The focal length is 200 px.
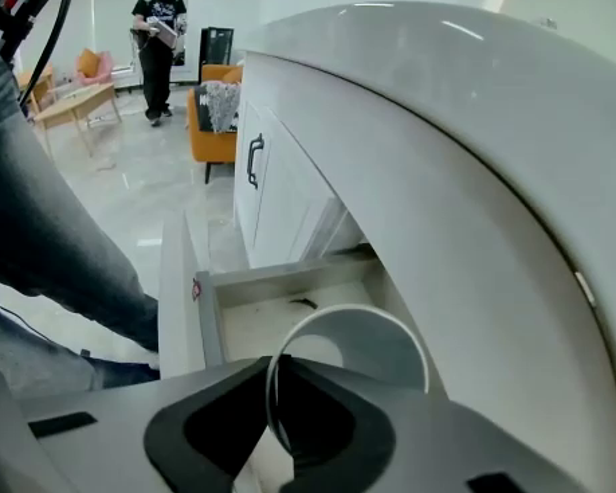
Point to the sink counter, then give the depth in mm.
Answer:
(454, 173), 94 mm

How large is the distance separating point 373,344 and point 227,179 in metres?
1.325

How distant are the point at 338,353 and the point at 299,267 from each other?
114 mm

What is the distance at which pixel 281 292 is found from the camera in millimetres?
248

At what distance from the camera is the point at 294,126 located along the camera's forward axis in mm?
260

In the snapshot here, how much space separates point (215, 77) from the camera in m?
1.749

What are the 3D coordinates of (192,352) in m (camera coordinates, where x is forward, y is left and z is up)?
(0.096, 0.066, -0.062)

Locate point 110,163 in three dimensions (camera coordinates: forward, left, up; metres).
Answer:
(1.017, 1.436, 0.654)

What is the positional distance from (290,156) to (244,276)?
0.622ft

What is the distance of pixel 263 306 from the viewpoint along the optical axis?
0.245m

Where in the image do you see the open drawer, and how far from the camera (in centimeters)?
(279,297), 25.8 centimeters

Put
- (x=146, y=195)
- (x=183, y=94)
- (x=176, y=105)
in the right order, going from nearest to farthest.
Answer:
(x=146, y=195), (x=176, y=105), (x=183, y=94)

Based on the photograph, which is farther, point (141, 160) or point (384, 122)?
point (141, 160)

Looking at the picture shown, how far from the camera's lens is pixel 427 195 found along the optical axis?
11.1 centimetres

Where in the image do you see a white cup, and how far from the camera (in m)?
[353,343], 0.127 m

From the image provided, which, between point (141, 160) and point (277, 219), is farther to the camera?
point (141, 160)

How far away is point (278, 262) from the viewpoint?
399 millimetres

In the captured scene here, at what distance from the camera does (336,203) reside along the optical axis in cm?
21.0

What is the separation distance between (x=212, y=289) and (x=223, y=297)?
46 mm

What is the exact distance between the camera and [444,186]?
0.327ft
